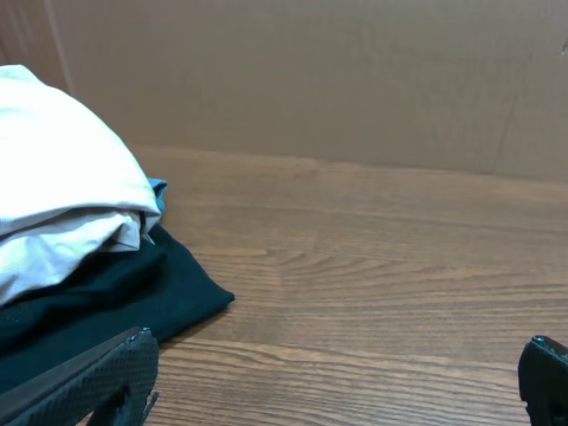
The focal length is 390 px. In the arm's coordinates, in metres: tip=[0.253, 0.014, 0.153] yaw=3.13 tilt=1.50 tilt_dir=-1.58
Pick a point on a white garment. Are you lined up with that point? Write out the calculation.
White garment: at (58, 194)
Going straight down, the gripper lands: below the picture
Error right in the picture: about -0.177 m
Error up in the picture: about 0.148 m
Picture right, in the arm's axes = (cos(yaw), sin(yaw)) = (cos(3.13), sin(3.13)) = (-1.000, 0.012)
Picture up, in the arm's axes = (-sin(yaw), cos(yaw)) = (-0.012, -1.000)
Move = error right * picture right + error up * picture up = -0.177 * (-1.000, 0.012) + 0.148 * (-0.012, -1.000) = (0.175, -0.150) m
New position = tip + move = (0.253, 0.014) + (0.175, -0.150) = (0.428, -0.136) m
Length of the move = sqrt(0.175^2 + (-0.150)^2) = 0.230 m
Lined up (within 0.02 m)? 0.230 >= 0.02, so no
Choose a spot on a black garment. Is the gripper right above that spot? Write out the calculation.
Black garment: at (147, 288)
Going straight down, the gripper lands: below the picture
Error right in the picture: about -0.139 m
Error up in the picture: about 0.157 m
Picture right, in the arm's axes = (cos(yaw), sin(yaw)) = (cos(3.13), sin(3.13)) = (-1.000, 0.012)
Picture up, in the arm's axes = (-sin(yaw), cos(yaw)) = (-0.012, -1.000)
Move = error right * picture right + error up * picture up = -0.139 * (-1.000, 0.012) + 0.157 * (-0.012, -1.000) = (0.137, -0.159) m
New position = tip + move = (0.253, 0.014) + (0.137, -0.159) = (0.390, -0.145) m
Length of the move = sqrt(0.137^2 + (-0.159)^2) = 0.210 m
Lined up (within 0.02 m)? 0.210 >= 0.02, so no
